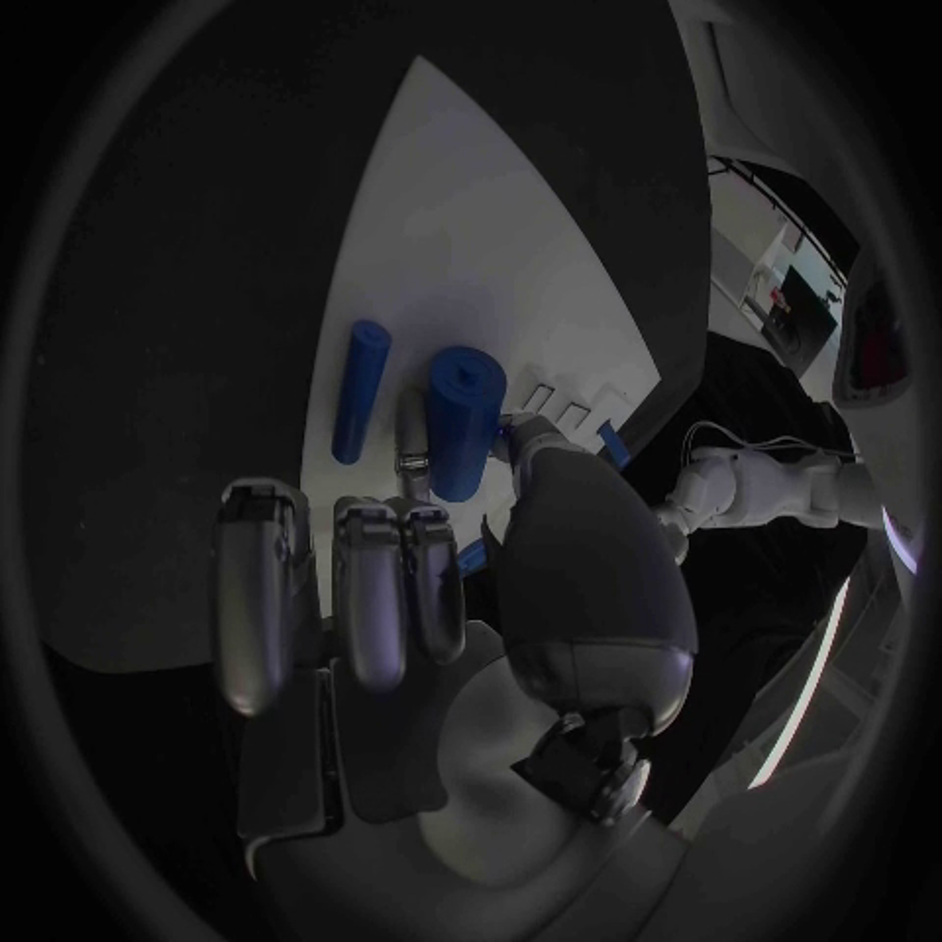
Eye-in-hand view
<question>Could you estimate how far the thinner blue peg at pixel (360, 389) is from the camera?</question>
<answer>8.8 centimeters.</answer>
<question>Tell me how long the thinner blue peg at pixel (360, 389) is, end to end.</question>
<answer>5.1 centimeters.</answer>
